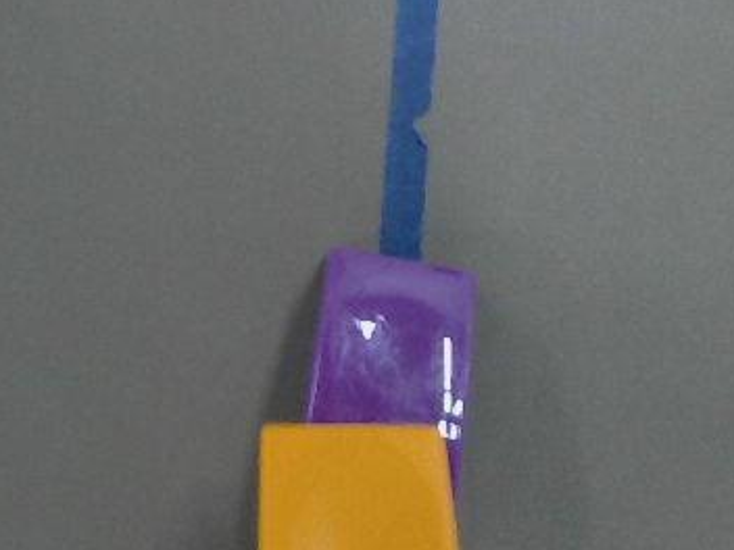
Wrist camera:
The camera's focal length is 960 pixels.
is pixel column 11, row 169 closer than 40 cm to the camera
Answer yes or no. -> Yes
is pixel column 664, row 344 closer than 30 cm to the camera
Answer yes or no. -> Yes
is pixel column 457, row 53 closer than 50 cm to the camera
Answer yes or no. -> Yes
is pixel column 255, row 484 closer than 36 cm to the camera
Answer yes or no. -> Yes
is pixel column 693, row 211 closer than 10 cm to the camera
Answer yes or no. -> No
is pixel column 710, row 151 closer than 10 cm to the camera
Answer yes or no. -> No
